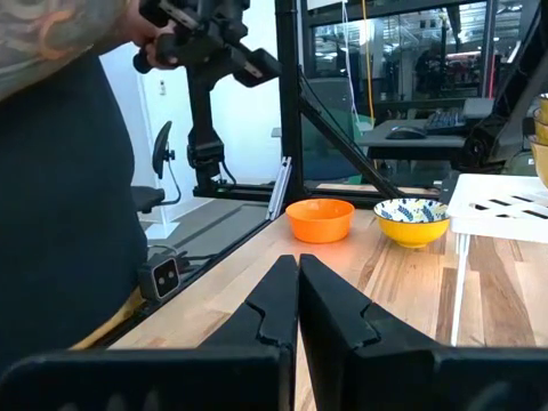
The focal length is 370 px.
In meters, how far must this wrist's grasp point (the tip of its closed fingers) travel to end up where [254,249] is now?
0.513

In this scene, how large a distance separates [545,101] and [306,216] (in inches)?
17.65

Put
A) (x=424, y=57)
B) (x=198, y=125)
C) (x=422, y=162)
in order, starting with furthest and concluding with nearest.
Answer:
1. (x=424, y=57)
2. (x=422, y=162)
3. (x=198, y=125)

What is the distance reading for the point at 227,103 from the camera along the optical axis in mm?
3194

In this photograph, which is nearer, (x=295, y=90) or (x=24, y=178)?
(x=24, y=178)

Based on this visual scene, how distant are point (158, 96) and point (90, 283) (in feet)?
8.144

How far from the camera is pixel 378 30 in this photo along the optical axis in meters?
3.283

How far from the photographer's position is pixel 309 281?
0.281ft

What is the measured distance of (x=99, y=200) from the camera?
399mm

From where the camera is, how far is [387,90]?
3.366 m

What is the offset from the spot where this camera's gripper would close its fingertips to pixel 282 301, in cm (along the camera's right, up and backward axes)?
(-0.6, 0.0, 3.6)

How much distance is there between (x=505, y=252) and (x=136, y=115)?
2.542 m

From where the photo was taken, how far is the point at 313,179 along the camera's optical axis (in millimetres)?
914

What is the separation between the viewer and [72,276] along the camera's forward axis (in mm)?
385

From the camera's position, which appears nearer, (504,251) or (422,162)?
(504,251)

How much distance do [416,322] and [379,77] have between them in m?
3.326

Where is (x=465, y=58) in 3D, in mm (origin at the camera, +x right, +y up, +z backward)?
(1591, 1222, -3105)

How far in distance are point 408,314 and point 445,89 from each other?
328.1 cm

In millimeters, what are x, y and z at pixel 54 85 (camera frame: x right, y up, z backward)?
(-210, 115, -347)

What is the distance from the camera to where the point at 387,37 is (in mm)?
3272

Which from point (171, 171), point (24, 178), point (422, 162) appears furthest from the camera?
point (171, 171)

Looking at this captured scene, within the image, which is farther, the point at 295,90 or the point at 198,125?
the point at 198,125

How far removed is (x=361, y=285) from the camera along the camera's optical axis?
1.585 feet

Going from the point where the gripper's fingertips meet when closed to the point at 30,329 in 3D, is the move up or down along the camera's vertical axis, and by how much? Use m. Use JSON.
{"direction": "down", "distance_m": 0.103}

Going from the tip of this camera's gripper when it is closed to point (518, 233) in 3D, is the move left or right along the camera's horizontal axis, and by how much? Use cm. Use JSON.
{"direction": "right", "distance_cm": 17.0}

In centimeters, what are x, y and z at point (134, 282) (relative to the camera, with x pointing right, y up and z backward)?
(-17.8, -9.8, -46.5)
